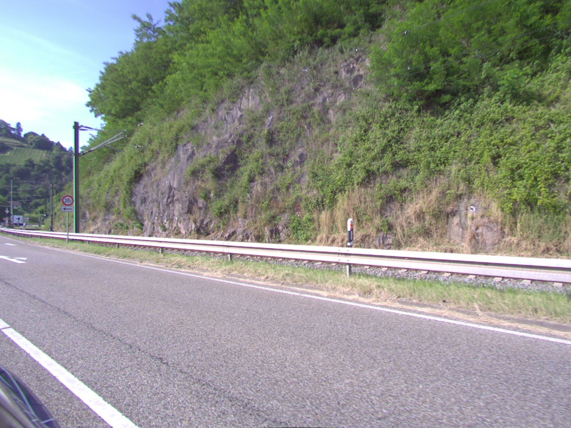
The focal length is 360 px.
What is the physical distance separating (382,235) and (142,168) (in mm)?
25327

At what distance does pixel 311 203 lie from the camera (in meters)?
18.7

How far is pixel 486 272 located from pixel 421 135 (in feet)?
36.8

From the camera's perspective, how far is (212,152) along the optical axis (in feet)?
80.6

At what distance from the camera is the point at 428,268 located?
6052 mm

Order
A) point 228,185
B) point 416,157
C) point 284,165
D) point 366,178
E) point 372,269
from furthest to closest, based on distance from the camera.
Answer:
1. point 228,185
2. point 284,165
3. point 366,178
4. point 416,157
5. point 372,269

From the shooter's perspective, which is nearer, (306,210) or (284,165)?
(306,210)

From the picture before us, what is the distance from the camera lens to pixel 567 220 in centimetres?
1138

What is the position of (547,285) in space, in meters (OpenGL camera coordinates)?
(5.49, -1.46, -7.21)

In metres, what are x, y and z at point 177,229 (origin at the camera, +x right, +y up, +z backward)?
(-8.17, -1.17, -27.31)

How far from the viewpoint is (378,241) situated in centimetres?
1532

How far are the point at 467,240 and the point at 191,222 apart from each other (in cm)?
1823

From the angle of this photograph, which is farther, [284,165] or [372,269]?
[284,165]

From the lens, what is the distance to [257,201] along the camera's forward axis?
70.2 feet

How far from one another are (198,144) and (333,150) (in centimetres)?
1201

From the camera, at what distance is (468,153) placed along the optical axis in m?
13.7

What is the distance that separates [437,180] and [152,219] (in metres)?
22.7

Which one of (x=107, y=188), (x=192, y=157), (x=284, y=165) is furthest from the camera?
(x=107, y=188)

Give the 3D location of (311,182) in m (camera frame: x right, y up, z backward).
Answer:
(1.37, 1.59, -18.55)

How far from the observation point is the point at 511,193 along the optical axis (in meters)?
12.3

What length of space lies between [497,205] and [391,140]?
536cm

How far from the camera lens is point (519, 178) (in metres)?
12.4

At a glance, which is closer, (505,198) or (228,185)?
(505,198)
